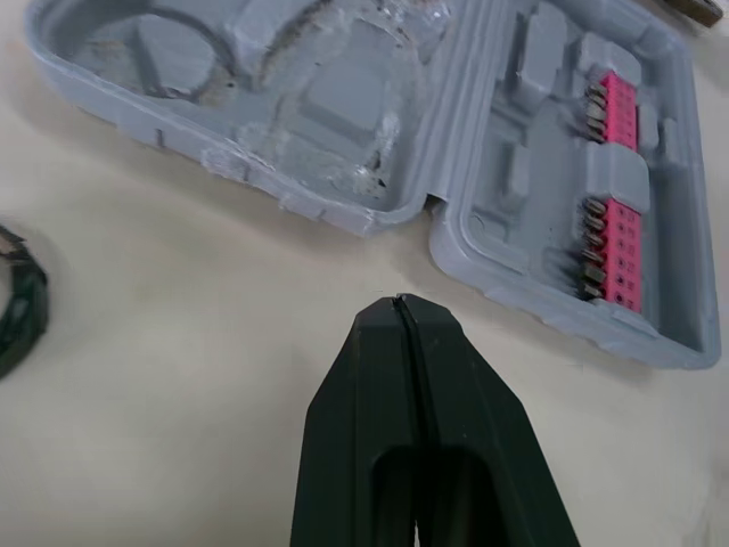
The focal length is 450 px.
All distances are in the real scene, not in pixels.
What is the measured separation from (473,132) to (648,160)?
10.5cm

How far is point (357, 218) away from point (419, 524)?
3.56 inches

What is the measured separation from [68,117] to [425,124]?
0.12 meters

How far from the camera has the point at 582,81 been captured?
0.22 m

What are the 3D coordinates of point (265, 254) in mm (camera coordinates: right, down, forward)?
(-32, -6, 147)

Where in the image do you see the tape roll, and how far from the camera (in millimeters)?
(35,302), 116 millimeters

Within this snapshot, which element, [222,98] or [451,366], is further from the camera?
[222,98]

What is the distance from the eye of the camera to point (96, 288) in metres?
0.13

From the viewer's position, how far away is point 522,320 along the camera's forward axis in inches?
6.62

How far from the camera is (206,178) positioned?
150 mm

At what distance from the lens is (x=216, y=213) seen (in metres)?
0.15

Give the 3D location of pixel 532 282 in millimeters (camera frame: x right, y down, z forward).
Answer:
(57, 3, 153)

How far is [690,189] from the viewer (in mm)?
206

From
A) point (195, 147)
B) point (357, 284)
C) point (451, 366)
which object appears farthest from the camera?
point (357, 284)

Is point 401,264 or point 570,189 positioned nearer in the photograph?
point 401,264

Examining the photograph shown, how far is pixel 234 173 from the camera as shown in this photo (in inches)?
5.35

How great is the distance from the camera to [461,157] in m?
0.17

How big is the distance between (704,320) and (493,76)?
0.13 metres
